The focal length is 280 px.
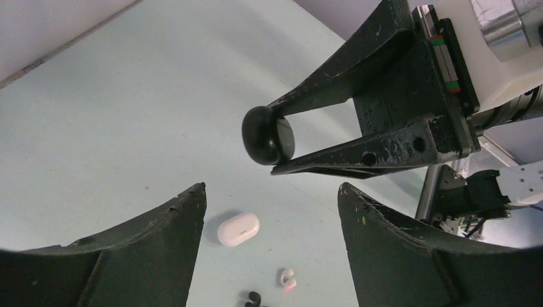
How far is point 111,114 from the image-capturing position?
17.14 inches

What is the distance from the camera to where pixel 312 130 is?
0.565 metres

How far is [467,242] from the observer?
70 mm

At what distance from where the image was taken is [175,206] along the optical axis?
0.349 ft

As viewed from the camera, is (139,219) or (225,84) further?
(225,84)

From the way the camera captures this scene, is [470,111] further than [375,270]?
Yes

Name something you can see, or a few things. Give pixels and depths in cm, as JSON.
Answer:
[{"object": "white case", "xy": [238, 229], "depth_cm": 41.5}, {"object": "black case", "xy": [267, 135], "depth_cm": 17.3}, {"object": "white earbuds", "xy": [286, 278], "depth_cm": 43.5}]

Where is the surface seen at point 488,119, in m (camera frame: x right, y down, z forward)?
(0.135, -0.022, 0.171)

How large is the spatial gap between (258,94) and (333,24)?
352 mm

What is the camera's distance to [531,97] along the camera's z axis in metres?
0.163

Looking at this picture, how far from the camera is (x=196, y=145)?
465 millimetres

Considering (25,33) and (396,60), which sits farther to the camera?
(25,33)

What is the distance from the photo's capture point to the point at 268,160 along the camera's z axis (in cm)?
18.0

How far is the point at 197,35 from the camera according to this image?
55.4 centimetres

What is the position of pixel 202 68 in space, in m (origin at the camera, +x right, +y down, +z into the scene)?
(-0.137, -0.165, 0.528)

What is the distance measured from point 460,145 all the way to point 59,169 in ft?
1.518

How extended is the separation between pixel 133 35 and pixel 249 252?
439mm

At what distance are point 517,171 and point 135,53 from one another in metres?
0.688
